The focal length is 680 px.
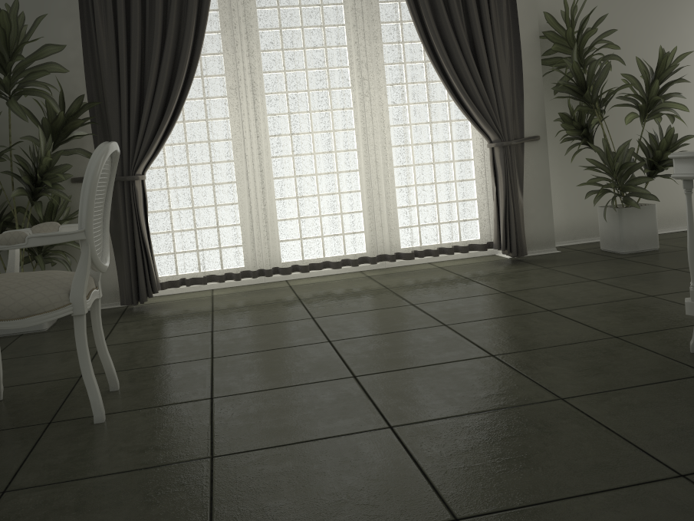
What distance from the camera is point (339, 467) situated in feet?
6.69

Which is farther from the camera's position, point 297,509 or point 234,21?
point 234,21

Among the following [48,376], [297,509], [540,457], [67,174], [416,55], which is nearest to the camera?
[297,509]

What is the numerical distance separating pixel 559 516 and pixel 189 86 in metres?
3.89

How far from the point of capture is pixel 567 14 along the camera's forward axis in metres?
5.40

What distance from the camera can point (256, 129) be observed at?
4.97 metres

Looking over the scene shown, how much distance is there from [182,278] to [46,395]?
2134 millimetres

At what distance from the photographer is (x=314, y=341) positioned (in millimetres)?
3490

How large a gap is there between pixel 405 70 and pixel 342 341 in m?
2.62

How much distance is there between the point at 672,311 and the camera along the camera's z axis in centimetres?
342

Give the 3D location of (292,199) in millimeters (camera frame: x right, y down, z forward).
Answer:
(-417, -464, 5157)

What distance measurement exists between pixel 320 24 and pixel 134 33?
136 cm

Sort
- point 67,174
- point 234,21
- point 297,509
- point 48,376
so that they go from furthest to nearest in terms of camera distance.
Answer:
point 234,21, point 67,174, point 48,376, point 297,509

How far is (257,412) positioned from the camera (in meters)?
2.55

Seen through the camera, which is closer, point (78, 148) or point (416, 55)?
point (78, 148)

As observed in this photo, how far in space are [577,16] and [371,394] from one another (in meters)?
4.15

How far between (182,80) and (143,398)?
258 centimetres

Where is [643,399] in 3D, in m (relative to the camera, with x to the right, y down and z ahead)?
(1.00, 0.46, 2.34)

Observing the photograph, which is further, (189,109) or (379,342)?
(189,109)

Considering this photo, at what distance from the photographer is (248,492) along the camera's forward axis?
1938 millimetres

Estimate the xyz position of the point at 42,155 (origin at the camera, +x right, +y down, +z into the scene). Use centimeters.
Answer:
(-191, -66, 419)

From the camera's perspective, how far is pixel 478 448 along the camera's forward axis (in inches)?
81.9

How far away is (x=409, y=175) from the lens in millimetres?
5329
